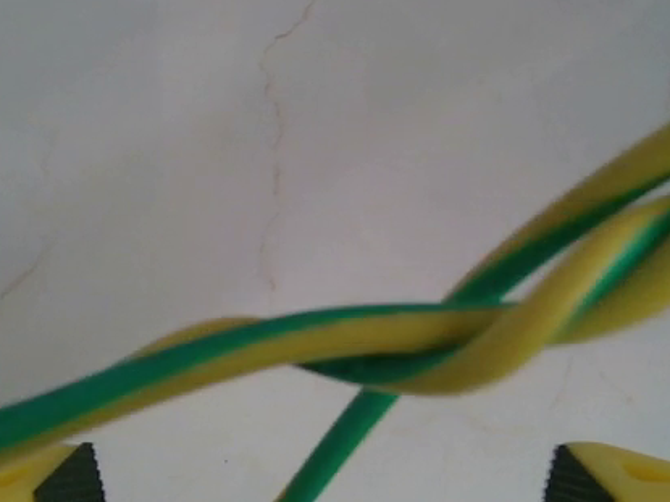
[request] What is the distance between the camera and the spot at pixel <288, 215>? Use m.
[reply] I'd say 0.324 meters.
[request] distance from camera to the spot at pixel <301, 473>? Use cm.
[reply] I'd estimate 26.4 centimeters.
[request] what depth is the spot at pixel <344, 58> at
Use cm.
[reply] About 37.7 centimeters from the camera.
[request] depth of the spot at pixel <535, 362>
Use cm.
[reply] Depth: 32.0 centimeters.
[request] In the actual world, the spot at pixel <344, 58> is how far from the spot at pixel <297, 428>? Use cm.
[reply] 21.7 centimeters or so.
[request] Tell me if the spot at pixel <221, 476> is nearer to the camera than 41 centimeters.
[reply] yes
